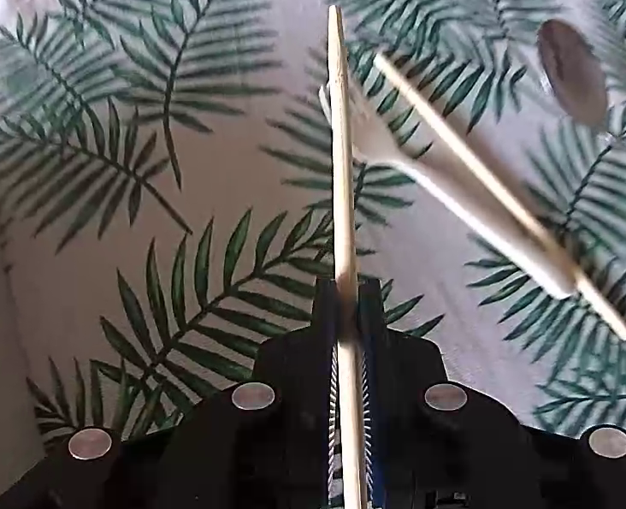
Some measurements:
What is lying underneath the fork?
A pale cloth with a green leaf pattern is underneath the fork.
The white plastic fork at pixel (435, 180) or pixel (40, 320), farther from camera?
the white plastic fork at pixel (435, 180)
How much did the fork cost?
Can't tell from the photo.
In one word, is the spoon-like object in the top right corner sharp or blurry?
Blurry
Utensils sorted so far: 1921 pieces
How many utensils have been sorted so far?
So far, 1921 pieces have been sorted.
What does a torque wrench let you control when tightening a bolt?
It lets you control how much turning force is applied to the bolt.
